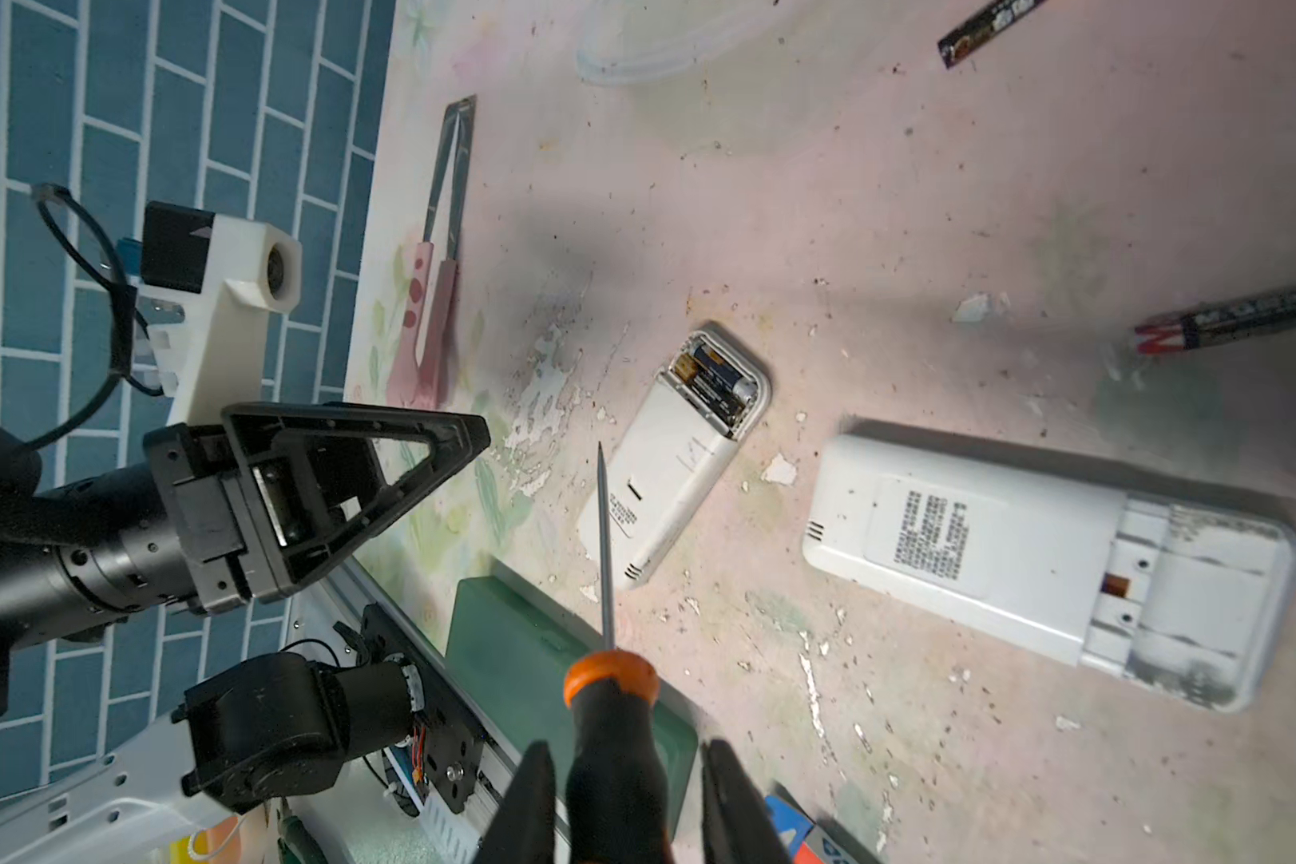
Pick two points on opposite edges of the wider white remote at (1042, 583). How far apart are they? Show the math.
True size ≈ 5.3 cm
Opposite edges: (1028, 649), (1067, 478)
Size in the image = √((1067 − 1028)² + (649 − 478)²) = 175 px
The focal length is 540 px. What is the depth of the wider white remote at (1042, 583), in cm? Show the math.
Distance from the camera = focal length × true size / size in the image = 540 × 5.3 / 175 = 16.4 cm
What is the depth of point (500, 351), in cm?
39.9
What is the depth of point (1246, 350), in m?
0.16
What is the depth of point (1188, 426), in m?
0.16
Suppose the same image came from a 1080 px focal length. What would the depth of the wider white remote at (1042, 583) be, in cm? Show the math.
Distance from the camera = focal length × true size / size in the image = 1080 × 5.3 / 175 = 32.7 cm
